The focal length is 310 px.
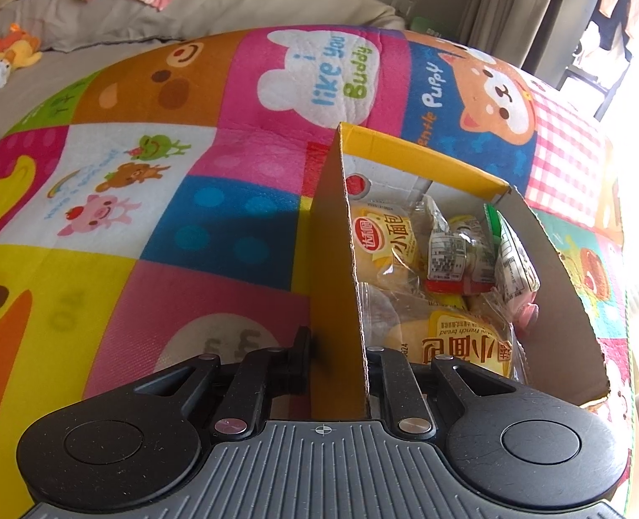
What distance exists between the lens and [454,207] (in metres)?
0.23

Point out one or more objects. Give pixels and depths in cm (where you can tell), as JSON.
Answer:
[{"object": "green-edged packet", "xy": [494, 227]}, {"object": "open yellow cardboard box", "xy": [336, 252]}, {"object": "colourful play mat", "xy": [154, 193], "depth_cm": 21.8}]

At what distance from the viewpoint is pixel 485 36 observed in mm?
563

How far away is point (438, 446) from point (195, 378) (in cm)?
6.3

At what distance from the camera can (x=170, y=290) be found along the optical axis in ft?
0.54

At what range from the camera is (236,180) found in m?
0.24

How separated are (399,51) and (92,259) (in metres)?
0.37

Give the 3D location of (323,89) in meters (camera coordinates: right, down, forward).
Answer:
(0.004, -0.180, 0.299)

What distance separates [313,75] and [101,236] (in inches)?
10.11

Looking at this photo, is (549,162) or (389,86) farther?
(549,162)

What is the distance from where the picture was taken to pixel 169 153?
10.84 inches

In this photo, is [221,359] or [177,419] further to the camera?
[221,359]

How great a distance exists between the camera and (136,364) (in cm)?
13.2

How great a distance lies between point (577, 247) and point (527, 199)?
119 mm

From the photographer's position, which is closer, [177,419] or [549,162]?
[177,419]

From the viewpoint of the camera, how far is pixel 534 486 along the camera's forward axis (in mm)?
36

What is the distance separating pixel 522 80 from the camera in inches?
13.50

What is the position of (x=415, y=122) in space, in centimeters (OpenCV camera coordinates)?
(10.7, -15.4, 31.7)
